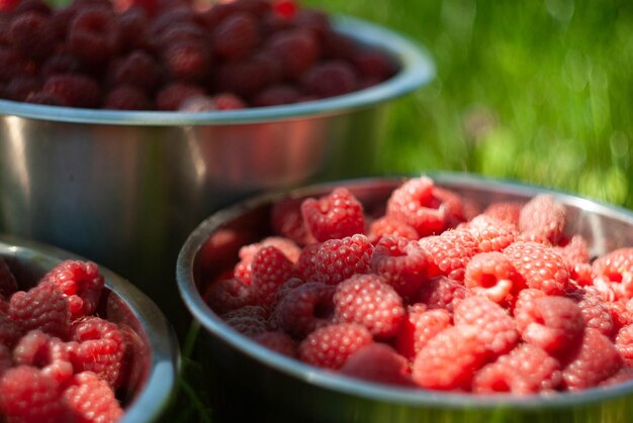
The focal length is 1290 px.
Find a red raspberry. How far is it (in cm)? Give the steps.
Position in the image: (520, 373)
Endpoints: (472, 381), (559, 365)
Span in pixels = sqrt((559 - 472)^2 + (381 - 365)^2) = 88 px
True span ≈ 2.1 cm
Distance from the camera = focal length * true span / span in pixels = 1290 * 2.1 / 88 = 30.8 cm
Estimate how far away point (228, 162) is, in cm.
39.9
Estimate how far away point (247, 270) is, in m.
0.366
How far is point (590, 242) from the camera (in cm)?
39.3
